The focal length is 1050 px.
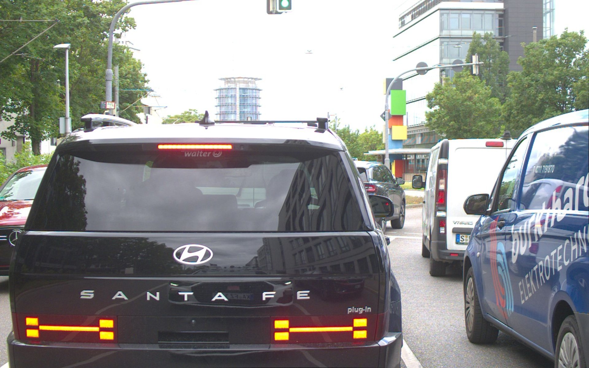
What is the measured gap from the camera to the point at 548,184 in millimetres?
6916

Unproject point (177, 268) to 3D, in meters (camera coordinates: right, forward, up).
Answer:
(-0.47, 4.33, -0.36)

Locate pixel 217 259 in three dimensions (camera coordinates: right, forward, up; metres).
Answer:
(-0.31, 4.36, -0.33)

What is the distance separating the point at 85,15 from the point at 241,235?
4302cm

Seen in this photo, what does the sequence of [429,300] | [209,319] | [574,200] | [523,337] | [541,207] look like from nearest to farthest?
[209,319], [574,200], [541,207], [523,337], [429,300]

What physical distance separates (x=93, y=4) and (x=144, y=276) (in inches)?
1828

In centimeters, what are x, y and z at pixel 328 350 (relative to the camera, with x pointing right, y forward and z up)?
(15, 453, -73)

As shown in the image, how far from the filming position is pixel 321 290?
4475 mm

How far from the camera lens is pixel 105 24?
48.2 m

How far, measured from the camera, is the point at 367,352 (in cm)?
446

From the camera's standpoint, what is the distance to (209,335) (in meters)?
4.34

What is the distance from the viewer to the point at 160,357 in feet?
14.4

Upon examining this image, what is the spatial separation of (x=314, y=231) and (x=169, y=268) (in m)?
0.62

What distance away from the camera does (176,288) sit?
14.0 ft

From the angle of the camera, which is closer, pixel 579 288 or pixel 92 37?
pixel 579 288

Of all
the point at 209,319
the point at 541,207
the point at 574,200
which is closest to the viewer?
the point at 209,319

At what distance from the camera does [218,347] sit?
14.5ft

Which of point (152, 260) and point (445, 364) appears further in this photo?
point (445, 364)

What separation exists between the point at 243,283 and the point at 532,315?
3231mm

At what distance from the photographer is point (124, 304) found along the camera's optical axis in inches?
173

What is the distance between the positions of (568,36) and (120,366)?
65.6m

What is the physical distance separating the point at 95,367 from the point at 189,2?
24481 millimetres

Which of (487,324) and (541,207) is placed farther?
(487,324)
